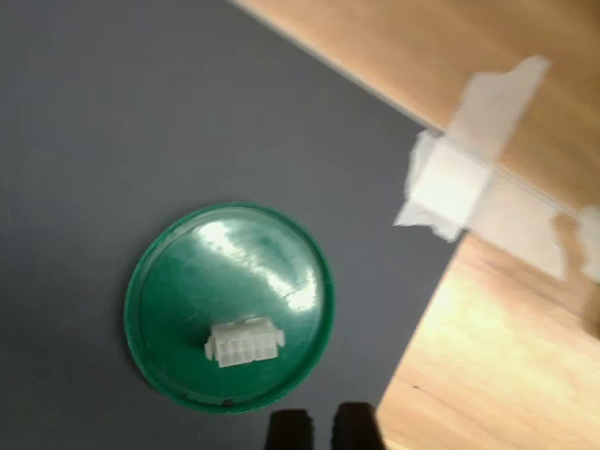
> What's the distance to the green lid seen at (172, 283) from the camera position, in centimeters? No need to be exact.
24 centimeters
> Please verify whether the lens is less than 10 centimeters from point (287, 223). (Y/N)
N
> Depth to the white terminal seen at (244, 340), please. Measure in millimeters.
224 millimeters
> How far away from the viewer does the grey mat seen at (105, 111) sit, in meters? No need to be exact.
0.23 meters
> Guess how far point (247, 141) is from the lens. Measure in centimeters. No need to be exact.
25 centimeters
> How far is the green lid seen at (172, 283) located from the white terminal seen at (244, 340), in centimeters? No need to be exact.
4 centimeters
